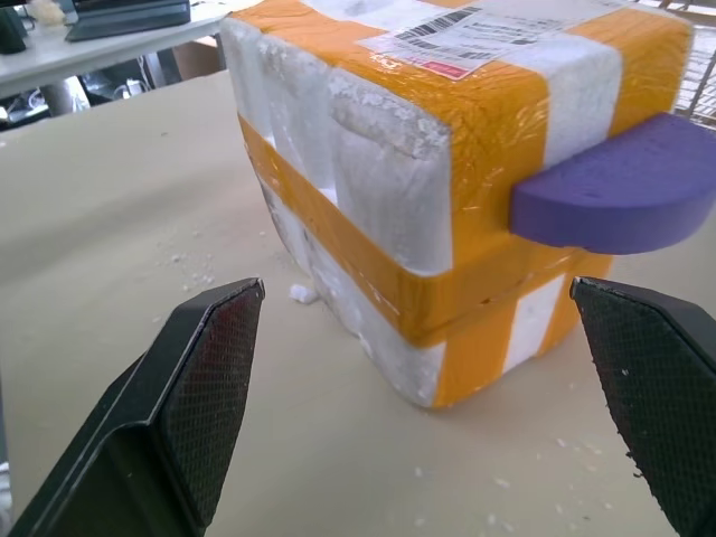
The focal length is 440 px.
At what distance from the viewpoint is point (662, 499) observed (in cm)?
7.1

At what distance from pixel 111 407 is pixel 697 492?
0.285 feet

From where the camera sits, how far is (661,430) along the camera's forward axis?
0.235 feet

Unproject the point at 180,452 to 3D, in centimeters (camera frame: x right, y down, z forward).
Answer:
(-2.4, 2.6, 6.2)

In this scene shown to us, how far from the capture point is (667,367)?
71mm

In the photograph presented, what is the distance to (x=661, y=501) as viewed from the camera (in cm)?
7.1

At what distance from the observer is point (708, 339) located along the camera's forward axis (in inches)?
2.68

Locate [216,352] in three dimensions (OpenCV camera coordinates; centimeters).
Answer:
(-2.3, 1.5, 7.5)

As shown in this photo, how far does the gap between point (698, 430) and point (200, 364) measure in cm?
7.6

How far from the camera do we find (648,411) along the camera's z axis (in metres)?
0.075

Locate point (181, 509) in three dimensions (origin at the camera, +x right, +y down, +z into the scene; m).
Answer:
(-0.025, 0.036, 0.064)

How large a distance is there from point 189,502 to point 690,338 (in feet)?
0.266

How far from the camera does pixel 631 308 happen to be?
0.081 metres

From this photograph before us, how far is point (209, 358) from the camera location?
0.236 feet

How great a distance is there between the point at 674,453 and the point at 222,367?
0.075m

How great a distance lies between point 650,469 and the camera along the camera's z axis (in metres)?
0.074
